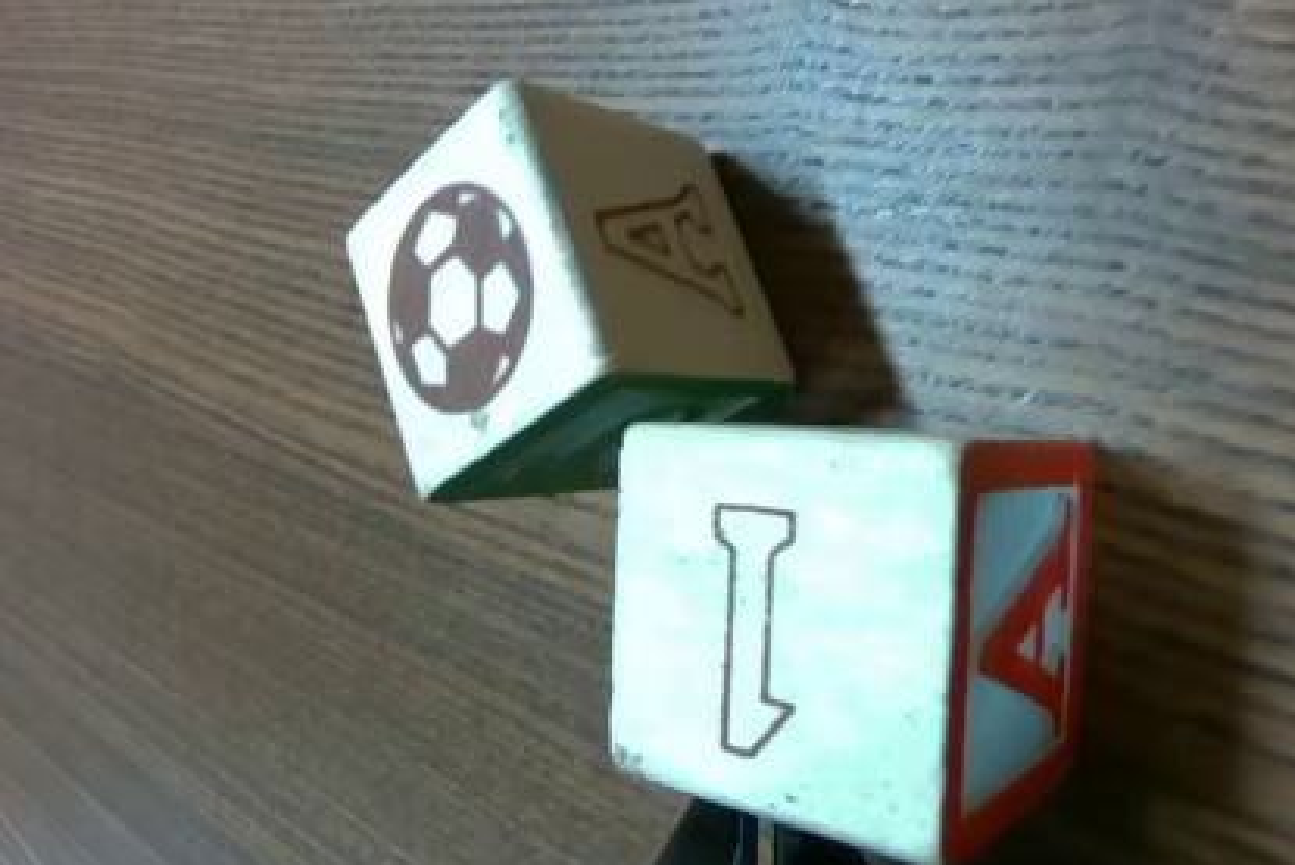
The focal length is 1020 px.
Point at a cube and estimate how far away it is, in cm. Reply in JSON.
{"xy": [847, 560], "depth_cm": 7.1}
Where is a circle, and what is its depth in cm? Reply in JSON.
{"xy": [457, 295], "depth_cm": 9.5}
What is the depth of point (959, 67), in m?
0.098
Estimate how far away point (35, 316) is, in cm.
23.1
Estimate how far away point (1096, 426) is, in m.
0.091
